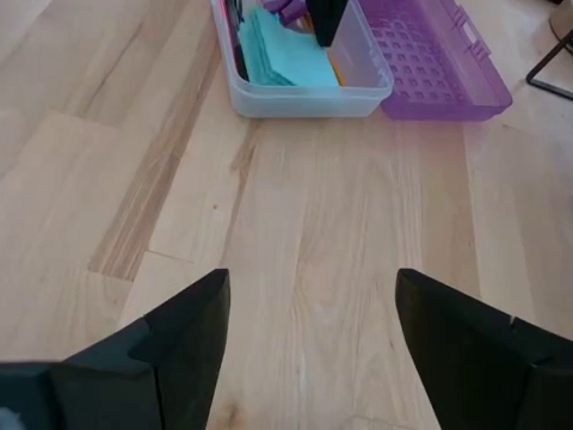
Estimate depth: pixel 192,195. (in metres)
0.252

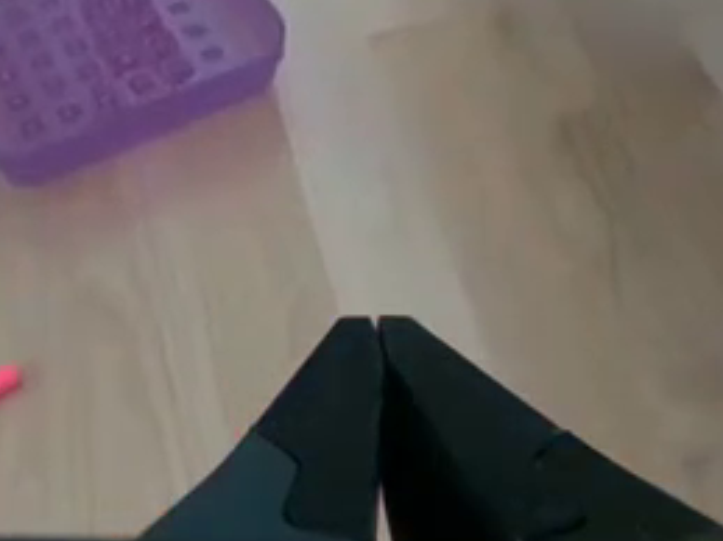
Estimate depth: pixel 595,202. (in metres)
0.358

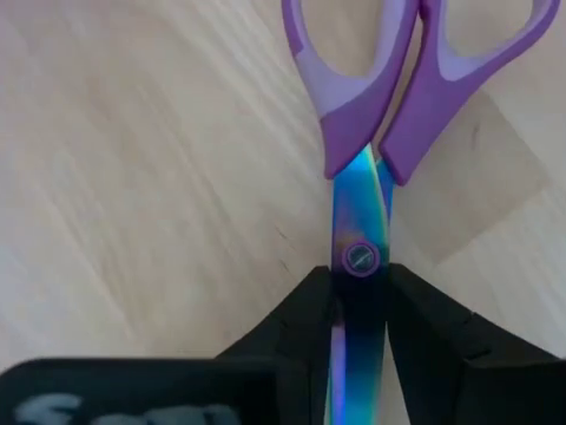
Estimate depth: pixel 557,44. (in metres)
0.117

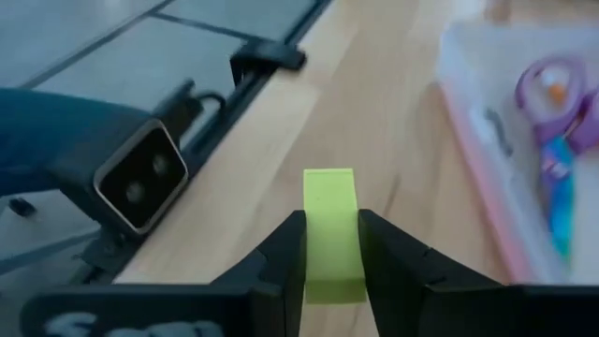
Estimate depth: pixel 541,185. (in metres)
0.167

